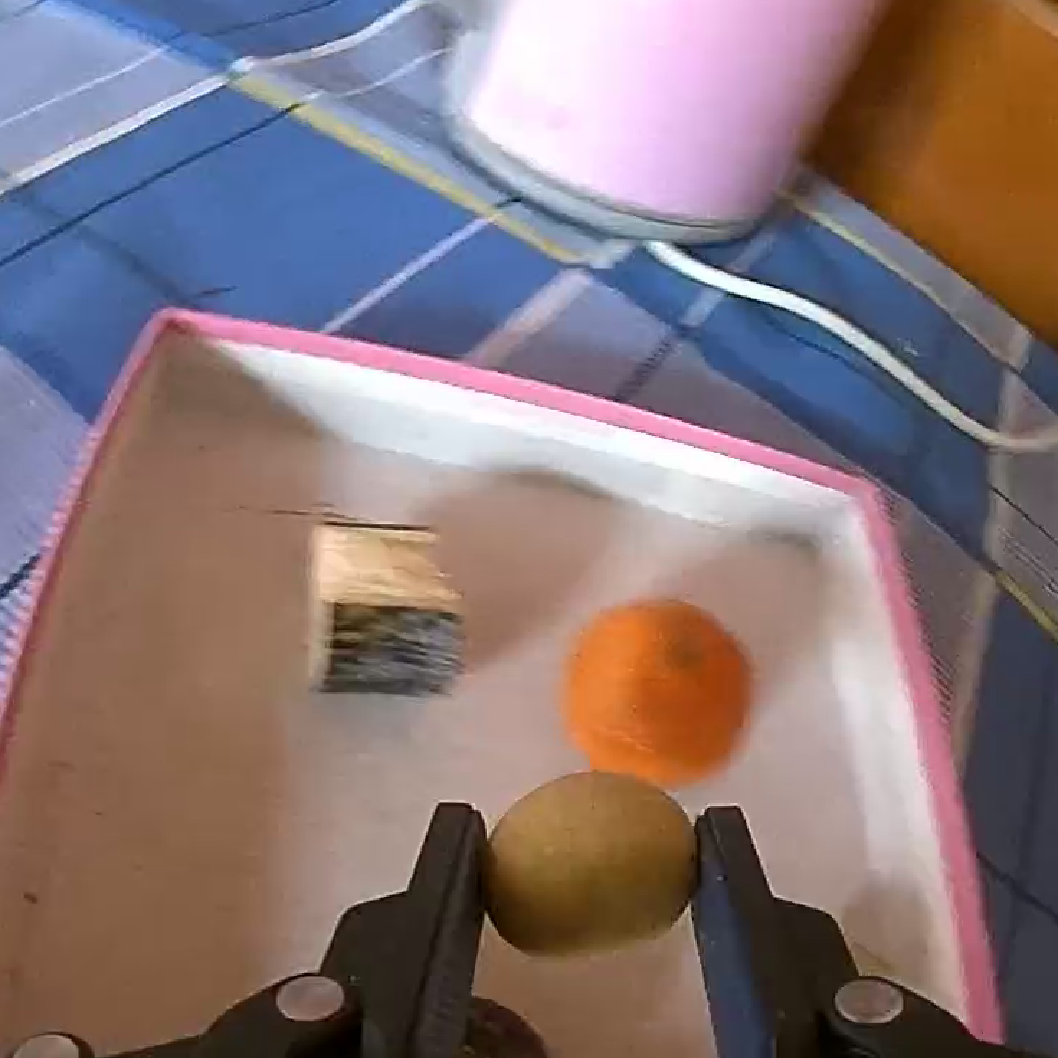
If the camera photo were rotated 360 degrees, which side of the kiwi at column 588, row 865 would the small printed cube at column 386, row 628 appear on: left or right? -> left
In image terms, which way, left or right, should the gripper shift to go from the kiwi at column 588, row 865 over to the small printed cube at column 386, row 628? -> left
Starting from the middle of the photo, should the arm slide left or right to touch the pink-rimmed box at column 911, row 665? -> right
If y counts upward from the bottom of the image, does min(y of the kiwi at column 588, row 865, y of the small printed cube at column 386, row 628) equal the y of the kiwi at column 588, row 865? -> yes
